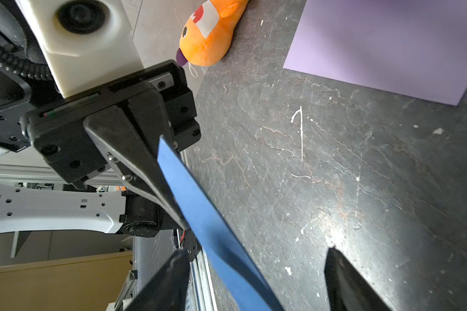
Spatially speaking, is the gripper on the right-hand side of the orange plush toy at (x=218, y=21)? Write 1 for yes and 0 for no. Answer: 1
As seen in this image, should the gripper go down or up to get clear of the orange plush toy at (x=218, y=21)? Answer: down
